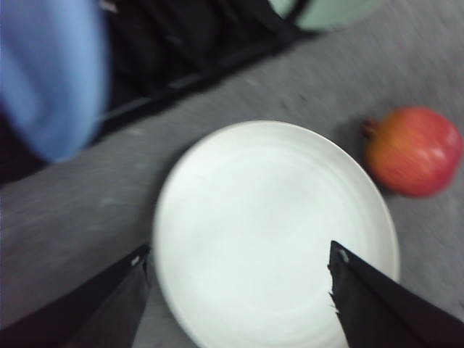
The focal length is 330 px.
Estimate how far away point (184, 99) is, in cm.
31.5
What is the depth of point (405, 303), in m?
0.09
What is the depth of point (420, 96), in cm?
38.8
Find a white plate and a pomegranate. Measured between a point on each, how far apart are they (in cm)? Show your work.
White plate: pixel (255, 202), depth ≈ 30.0 cm
Pomegranate: pixel (415, 146), depth ≈ 28.4 cm
Difference across the image ≈ 14.4 cm
Depth difference = 30.0 - 28.4 = 1.6 cm
Straight-line distance = √(difference across the image² + depth difference²) = √(14.4² + 1.6²) = 14.5 cm
